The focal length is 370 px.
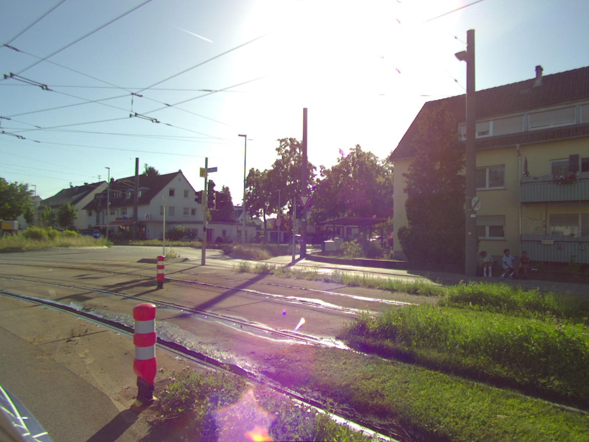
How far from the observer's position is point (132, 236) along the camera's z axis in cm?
4761

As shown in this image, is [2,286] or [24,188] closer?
[2,286]

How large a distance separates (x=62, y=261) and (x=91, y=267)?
3.43 m

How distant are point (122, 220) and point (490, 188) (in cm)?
5265

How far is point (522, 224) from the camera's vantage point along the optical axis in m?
19.2

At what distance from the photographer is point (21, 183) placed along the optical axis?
7097cm

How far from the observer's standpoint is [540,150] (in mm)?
18750

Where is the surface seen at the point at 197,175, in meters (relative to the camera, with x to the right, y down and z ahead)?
(-3.93, -1.79, 15.07)

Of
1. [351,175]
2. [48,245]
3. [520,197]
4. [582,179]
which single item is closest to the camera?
[582,179]

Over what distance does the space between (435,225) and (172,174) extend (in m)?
50.0

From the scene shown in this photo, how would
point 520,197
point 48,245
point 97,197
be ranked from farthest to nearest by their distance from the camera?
point 97,197, point 48,245, point 520,197

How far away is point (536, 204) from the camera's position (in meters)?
18.4

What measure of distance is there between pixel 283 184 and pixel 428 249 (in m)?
29.5

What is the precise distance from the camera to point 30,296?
8.19m

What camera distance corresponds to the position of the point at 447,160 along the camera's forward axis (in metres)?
17.8

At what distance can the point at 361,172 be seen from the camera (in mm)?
45793

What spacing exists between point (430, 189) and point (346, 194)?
28.9 meters

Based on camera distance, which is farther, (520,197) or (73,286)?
(520,197)

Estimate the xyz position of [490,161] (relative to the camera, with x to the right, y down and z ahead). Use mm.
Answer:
(10974, -3225, 20363)

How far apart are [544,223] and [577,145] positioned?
3971mm

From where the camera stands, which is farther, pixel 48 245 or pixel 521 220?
pixel 48 245

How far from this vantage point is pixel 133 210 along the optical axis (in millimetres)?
58305

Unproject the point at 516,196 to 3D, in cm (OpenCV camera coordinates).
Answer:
(1189, -125, 1944)
